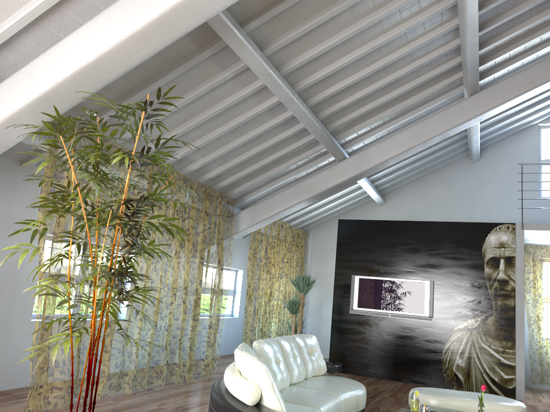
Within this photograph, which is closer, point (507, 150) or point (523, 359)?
point (523, 359)

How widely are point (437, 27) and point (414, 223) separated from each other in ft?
11.8

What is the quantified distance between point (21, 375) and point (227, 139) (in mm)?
3423

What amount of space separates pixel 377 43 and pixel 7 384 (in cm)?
516

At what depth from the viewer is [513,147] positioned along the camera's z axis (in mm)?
9212

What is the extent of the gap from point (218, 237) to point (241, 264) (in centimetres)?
620

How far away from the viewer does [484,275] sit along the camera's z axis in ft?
24.4

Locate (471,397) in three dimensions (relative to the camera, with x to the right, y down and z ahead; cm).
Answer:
(193, 189, 471)

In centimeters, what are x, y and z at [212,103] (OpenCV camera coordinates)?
(-67, -110, 512)

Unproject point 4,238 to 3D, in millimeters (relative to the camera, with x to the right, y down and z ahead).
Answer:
(-2692, 322, 4762)

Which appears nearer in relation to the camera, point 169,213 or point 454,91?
point 454,91

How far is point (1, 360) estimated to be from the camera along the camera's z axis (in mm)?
4750

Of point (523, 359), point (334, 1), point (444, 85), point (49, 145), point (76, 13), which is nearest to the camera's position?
point (49, 145)

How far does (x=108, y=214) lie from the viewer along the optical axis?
339cm

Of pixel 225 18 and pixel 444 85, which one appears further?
pixel 444 85

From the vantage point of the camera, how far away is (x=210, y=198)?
34.0ft

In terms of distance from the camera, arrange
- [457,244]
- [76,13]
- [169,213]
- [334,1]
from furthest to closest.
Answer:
[169,213], [457,244], [334,1], [76,13]

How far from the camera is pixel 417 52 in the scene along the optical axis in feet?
18.3

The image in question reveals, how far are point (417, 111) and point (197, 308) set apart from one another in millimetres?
8915

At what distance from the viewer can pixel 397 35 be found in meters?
5.02

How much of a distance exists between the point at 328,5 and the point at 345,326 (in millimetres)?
5436

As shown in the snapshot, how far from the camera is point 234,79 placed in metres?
4.88

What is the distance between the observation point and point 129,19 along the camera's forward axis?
10.2 feet
